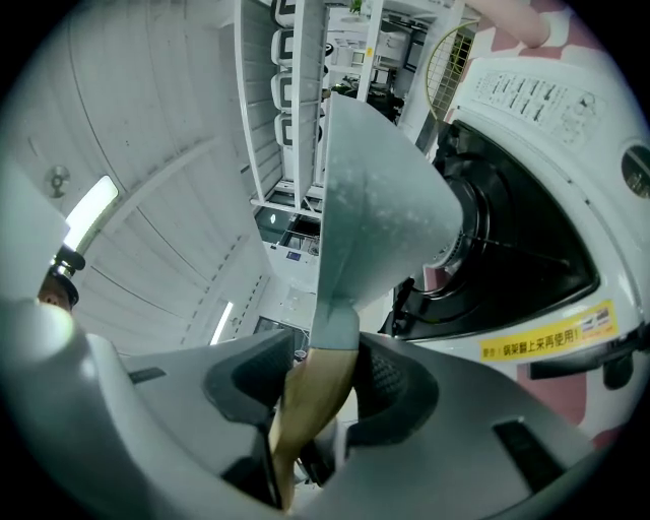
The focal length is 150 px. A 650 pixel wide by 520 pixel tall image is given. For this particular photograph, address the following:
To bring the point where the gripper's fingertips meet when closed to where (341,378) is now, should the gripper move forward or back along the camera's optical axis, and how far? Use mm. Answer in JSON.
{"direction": "back", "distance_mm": 41}

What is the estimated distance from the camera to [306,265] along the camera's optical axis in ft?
15.858

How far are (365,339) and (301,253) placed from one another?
16.399ft

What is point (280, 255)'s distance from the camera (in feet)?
16.188

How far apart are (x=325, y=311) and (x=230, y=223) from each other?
3.067 metres

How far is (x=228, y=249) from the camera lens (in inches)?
105.47

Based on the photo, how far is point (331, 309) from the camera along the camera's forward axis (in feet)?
0.257

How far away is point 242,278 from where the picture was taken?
11.021 ft

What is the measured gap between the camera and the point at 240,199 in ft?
8.121

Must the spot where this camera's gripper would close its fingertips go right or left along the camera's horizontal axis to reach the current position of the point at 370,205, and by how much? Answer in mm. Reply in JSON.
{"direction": "right", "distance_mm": 24}

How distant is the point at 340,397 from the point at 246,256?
3692 millimetres

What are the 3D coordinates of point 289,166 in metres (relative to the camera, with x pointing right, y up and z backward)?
(-0.436, 1.175, -1.747)

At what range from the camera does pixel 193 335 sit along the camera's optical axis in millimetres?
1995

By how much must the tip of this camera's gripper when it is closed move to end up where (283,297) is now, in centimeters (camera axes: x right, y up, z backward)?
(-117.7, -104.8, -422.5)

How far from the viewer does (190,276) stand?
1883 mm

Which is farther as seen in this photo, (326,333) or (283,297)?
(283,297)

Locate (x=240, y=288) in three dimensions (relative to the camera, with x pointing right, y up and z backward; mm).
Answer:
(-2009, -708, -3373)

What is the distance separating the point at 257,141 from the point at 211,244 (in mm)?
1856

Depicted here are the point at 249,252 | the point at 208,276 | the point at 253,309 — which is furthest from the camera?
the point at 253,309

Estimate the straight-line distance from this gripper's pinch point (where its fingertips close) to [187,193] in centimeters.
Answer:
239.3

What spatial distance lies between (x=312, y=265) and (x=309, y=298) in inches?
41.58

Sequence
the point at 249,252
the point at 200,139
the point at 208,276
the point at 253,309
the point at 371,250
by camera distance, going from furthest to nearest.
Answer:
the point at 253,309 > the point at 249,252 > the point at 208,276 > the point at 200,139 > the point at 371,250

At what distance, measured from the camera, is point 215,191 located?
6.378ft

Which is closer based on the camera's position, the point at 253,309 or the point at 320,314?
the point at 320,314

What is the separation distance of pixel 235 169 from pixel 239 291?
103.21 inches

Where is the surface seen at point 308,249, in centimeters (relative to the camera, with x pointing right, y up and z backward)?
(-54.1, 32.7, -505.2)

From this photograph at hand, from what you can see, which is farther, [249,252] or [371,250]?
[249,252]
